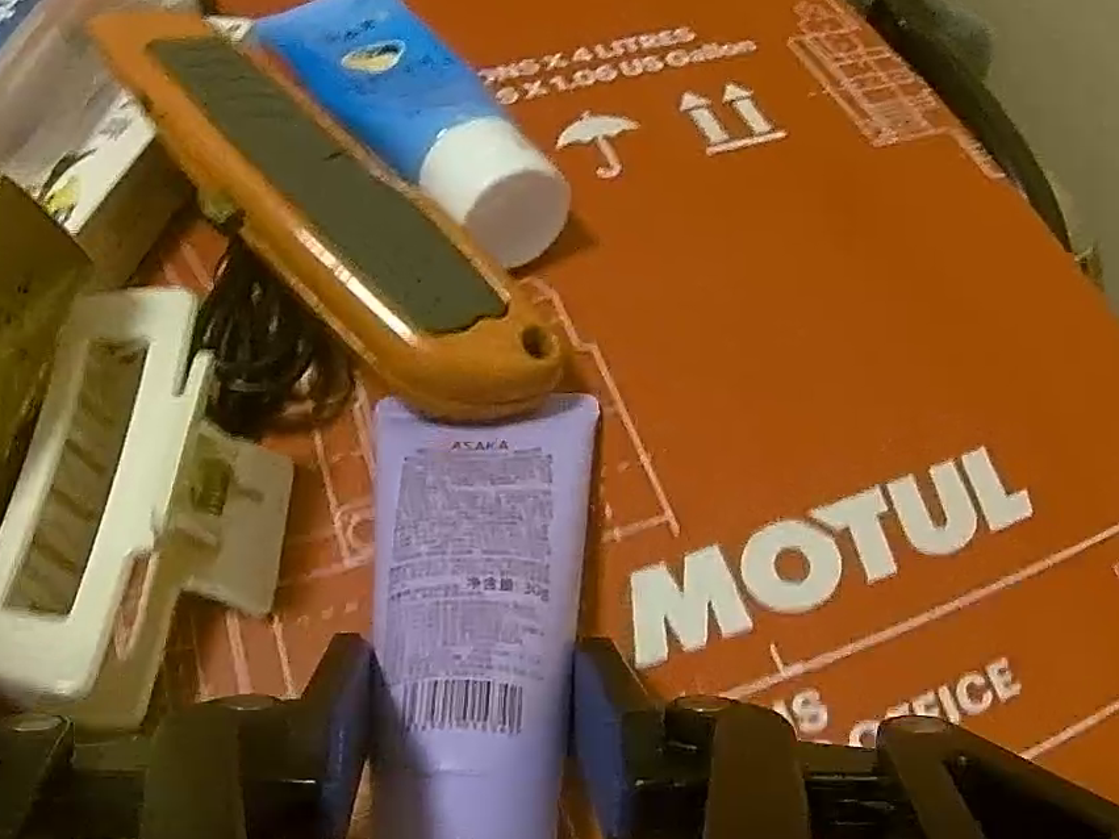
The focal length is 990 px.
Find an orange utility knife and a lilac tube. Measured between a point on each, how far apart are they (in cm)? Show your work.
Orange utility knife: at (383, 267), depth ≈ 19.0 cm
Lilac tube: at (485, 510), depth ≈ 16.4 cm
Gap across the image ≈ 4.9 cm
Depth gap = 19.0 − 16.4 = 2.6 cm
Straight-line distance = √(gap across the image² + depth gap²) = √(4.9² + 2.6²) = 5.5 cm
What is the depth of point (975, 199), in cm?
23.0
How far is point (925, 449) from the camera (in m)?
0.192
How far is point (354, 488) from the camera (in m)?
0.200
